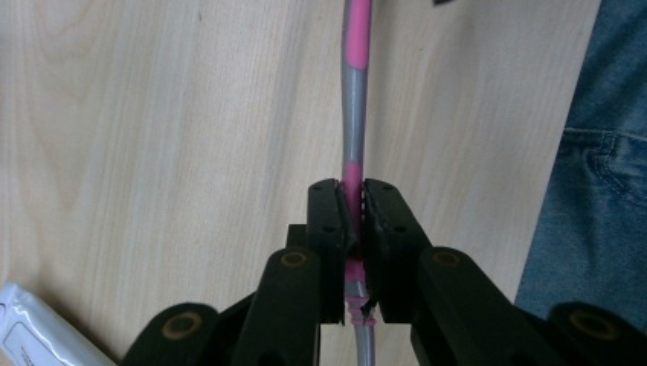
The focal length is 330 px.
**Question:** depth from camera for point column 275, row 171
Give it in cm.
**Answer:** 16.7 centimetres

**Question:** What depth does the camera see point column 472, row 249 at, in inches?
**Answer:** 6.8 inches

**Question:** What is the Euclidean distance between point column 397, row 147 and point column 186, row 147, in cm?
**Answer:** 10.6 centimetres

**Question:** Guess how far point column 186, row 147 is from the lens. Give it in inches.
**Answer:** 6.5 inches

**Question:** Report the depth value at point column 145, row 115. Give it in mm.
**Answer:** 164 millimetres

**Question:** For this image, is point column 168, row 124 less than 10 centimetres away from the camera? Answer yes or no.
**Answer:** no

